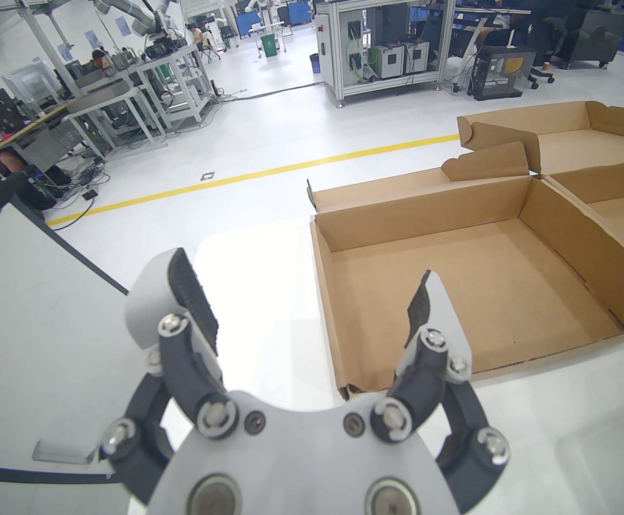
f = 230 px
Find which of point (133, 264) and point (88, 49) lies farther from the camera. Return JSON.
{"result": "point (88, 49)"}

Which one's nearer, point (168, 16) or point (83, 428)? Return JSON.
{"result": "point (83, 428)"}

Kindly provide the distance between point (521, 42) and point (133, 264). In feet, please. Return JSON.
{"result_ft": 12.5}

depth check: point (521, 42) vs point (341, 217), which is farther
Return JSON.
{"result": "point (521, 42)"}

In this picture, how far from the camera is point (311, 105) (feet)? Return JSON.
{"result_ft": 8.6}

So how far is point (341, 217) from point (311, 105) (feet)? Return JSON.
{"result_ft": 9.3}

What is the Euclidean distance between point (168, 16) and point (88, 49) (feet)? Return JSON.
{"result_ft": 8.6}

